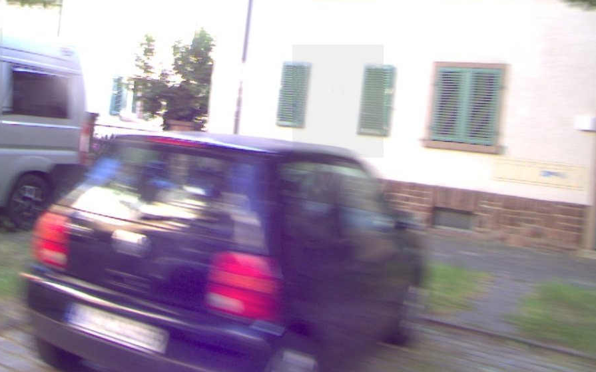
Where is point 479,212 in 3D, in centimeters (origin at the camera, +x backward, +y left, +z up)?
(-1258, -324, -45)

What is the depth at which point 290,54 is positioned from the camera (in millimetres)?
14100

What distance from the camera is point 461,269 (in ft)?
27.9

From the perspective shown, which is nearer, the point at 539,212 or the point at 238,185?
the point at 238,185

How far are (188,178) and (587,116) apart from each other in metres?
9.52

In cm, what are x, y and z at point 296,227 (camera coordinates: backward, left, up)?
(-346, 2, -21)

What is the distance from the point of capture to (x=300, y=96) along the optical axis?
13935mm

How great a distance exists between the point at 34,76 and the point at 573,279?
7.33 m

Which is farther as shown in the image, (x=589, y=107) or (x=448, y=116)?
(x=448, y=116)

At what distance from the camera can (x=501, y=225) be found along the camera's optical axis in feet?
40.7

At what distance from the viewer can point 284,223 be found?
3.17m

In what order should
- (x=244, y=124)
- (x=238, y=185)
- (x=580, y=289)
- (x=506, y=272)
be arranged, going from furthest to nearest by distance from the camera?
(x=244, y=124), (x=506, y=272), (x=580, y=289), (x=238, y=185)

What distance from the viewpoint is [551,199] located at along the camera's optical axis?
1214cm

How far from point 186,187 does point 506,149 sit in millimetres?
9440

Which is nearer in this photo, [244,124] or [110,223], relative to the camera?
[110,223]

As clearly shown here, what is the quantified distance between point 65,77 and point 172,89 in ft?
26.9

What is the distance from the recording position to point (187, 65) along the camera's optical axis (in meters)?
15.8

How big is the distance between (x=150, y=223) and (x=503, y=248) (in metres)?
9.48

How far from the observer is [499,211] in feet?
40.7

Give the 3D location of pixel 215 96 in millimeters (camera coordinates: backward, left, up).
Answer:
(-14793, 1902, 1973)

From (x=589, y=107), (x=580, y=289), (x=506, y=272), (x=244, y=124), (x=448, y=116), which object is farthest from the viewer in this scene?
(x=244, y=124)

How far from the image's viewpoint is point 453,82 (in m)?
12.7

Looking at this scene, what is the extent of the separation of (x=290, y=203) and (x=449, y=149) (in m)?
9.93
